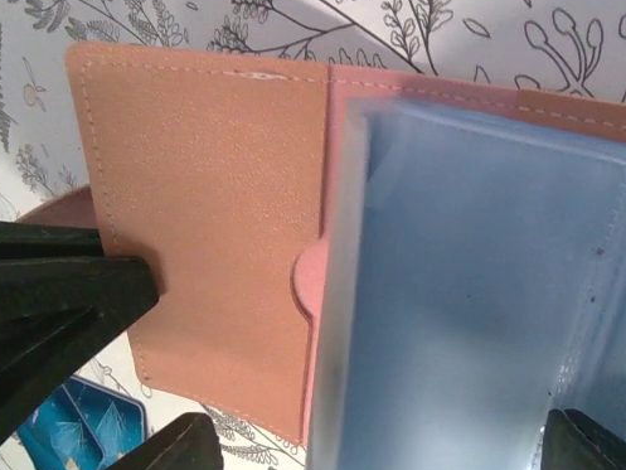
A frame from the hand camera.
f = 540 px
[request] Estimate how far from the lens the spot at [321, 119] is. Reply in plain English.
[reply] 11.7 cm.
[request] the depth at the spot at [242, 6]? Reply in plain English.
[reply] Maybe 14.3 cm.
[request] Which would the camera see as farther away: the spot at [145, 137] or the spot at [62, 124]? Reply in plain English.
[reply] The spot at [62, 124] is further away.
